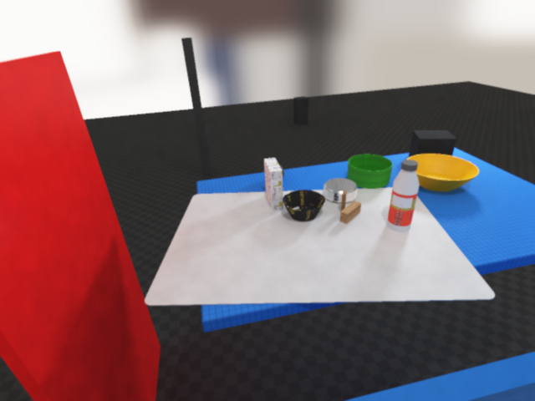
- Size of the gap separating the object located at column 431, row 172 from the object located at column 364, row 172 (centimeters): 3.3 cm
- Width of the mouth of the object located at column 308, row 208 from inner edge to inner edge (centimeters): 9.8 cm
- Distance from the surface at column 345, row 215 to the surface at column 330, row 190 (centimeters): 10.5 cm
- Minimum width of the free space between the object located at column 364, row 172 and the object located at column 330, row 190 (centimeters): 3.3 cm
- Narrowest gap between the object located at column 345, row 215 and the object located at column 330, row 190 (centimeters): 3.3 cm
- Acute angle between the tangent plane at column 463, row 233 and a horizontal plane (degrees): 0 deg
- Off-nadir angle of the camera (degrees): 60 deg
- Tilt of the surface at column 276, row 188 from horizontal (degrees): 90 deg
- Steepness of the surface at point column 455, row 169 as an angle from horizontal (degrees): 51 deg
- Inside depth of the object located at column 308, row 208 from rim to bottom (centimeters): 3.7 cm
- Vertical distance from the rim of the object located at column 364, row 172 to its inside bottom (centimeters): 5.2 cm
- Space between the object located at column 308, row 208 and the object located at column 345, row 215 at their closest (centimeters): 4.1 cm
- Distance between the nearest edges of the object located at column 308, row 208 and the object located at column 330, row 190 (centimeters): 4.2 cm
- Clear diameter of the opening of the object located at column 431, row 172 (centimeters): 17.0 cm
